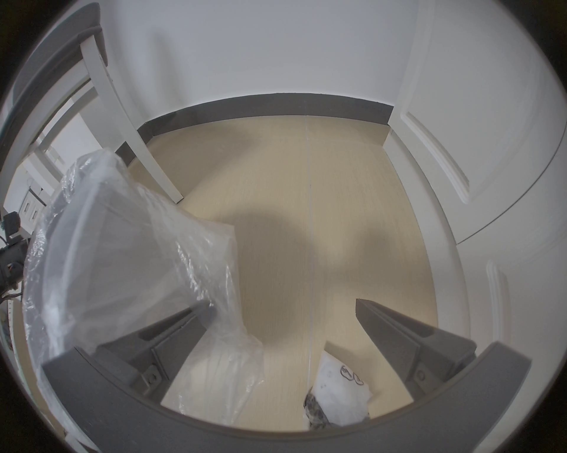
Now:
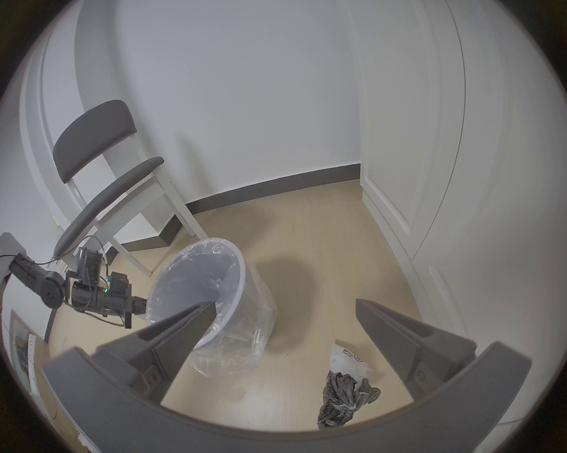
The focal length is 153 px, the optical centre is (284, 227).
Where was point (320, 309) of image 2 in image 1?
[309, 289]
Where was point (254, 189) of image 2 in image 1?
[239, 104]
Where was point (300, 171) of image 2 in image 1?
[307, 91]
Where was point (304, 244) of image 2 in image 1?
[298, 181]
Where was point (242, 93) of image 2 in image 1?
out of view
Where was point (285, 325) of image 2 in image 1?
[249, 306]
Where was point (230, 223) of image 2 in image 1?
[198, 144]
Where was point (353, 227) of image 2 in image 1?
[369, 174]
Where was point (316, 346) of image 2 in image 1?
[295, 348]
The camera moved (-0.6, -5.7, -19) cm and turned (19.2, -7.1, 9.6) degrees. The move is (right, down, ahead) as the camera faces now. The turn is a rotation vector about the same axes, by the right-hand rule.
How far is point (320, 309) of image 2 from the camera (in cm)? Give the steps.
In image 1: (309, 289)
Lens distortion: too large to triangulate
Estimated depth: about 37.8 cm
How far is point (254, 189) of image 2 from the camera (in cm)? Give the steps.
In image 1: (239, 104)
Lens distortion: too large to triangulate
Estimated depth: about 84.9 cm
